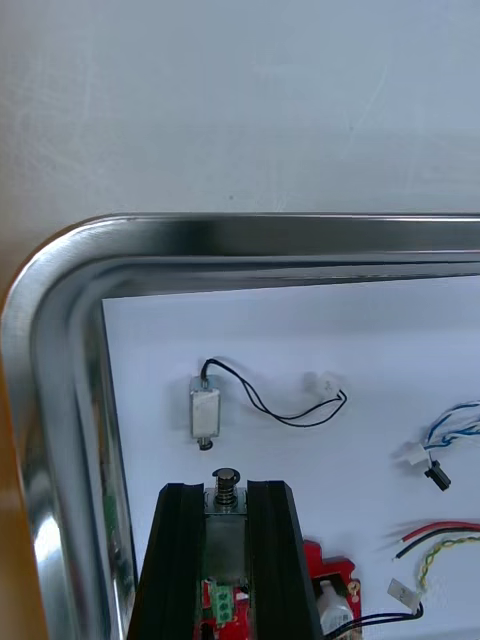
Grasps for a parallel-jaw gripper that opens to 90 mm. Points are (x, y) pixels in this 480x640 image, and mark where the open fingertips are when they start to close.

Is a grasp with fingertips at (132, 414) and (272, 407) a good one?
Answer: Yes

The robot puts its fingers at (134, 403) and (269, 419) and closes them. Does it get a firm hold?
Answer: Yes

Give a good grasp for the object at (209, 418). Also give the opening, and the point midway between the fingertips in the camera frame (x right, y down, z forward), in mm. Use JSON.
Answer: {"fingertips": [[162, 418], [245, 413]], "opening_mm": 33, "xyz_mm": [-10, 42, 155]}

